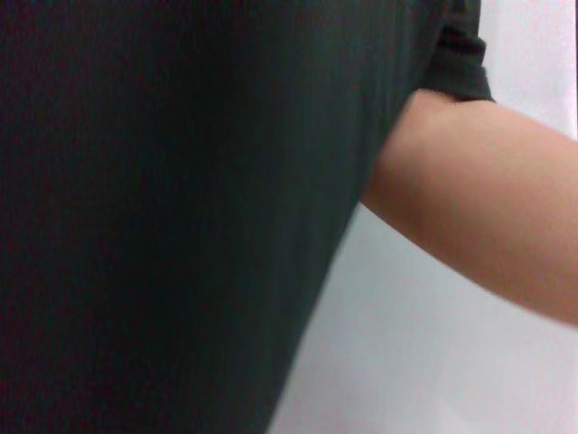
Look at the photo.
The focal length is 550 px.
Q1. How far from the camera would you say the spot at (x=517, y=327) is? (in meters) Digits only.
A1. 0.442

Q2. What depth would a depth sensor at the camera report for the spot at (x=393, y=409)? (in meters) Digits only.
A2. 0.478

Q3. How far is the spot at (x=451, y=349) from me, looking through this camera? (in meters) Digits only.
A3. 0.460

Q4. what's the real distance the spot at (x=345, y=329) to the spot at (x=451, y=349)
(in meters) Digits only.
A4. 0.090

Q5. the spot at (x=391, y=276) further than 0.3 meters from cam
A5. yep

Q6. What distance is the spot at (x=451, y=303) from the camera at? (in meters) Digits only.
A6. 0.459

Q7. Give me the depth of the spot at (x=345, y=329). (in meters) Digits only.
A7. 0.492

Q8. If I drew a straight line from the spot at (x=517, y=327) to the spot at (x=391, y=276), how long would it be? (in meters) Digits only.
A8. 0.105

